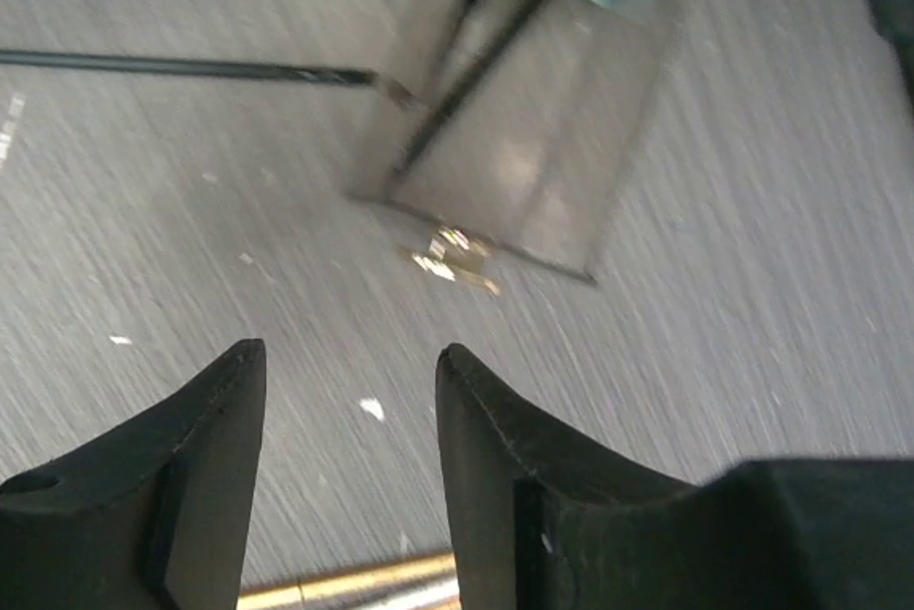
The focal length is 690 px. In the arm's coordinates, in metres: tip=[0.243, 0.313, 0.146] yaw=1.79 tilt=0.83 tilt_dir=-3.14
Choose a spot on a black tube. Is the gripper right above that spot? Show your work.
Black tube: at (141, 64)
Spot straight below the gripper: (277, 294)
Offset right in the picture ~ -0.050 m
Offset up in the picture ~ 0.088 m
Picture right, in the arm's axes = (cos(yaw), sin(yaw)) = (cos(1.79), sin(1.79)) = (-0.217, 0.976)
Picture up, in the arm's axes = (-sin(yaw), cos(yaw)) = (-0.976, -0.217)
Move = offset right * picture right + offset up * picture up = -0.050 * (-0.217, 0.976) + 0.088 * (-0.976, -0.217) = (-0.075, -0.068) m
New position = tip + move = (0.243, 0.313) + (-0.075, -0.068) = (0.168, 0.245) m
Distance to move = sqrt((-0.075)**2 + (-0.068)**2) = 0.101 m
Lined up (within 0.02 m)? 0.101 >= 0.02, so no
